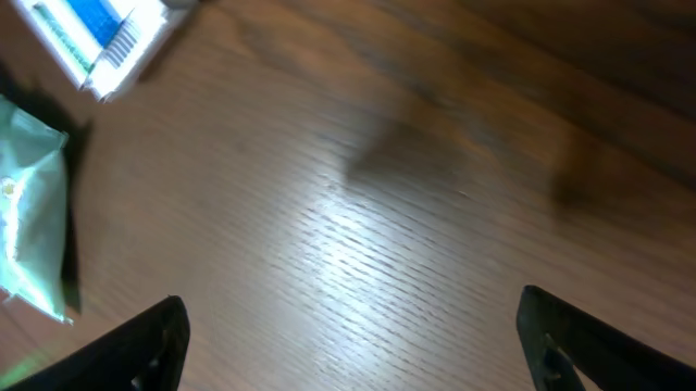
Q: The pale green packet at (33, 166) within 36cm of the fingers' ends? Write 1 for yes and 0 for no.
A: 1
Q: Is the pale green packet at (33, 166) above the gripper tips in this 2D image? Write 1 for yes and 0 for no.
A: 1
